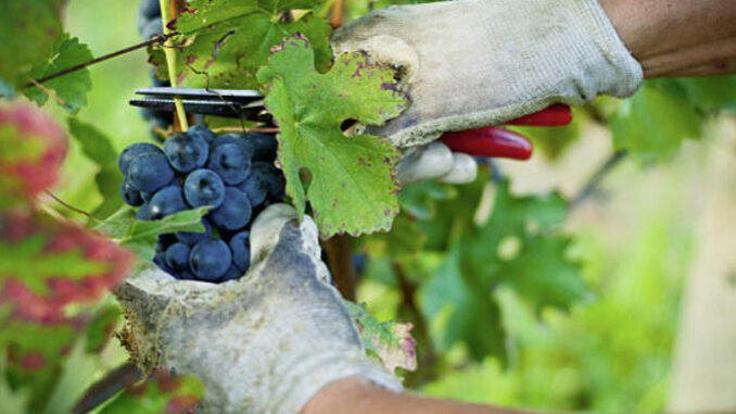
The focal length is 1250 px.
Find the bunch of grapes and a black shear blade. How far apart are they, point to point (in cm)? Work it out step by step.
Bunch of grapes: pixel (203, 185), depth ≈ 50.7 cm
Black shear blade: pixel (205, 101), depth ≈ 53.3 cm
Gap across the image ≈ 3.6 cm
Depth gap = 53.3 - 50.7 = 2.6 cm
Total distance = √(gap across the image² + depth gap²) = √(3.6² + 2.6²) = 4.4 cm
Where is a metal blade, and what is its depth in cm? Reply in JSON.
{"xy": [207, 108], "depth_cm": 54.0}
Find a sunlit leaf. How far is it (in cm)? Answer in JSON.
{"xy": [324, 143], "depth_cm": 53.4}
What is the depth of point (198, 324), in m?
0.490
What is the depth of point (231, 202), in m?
0.519
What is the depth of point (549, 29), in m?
0.595
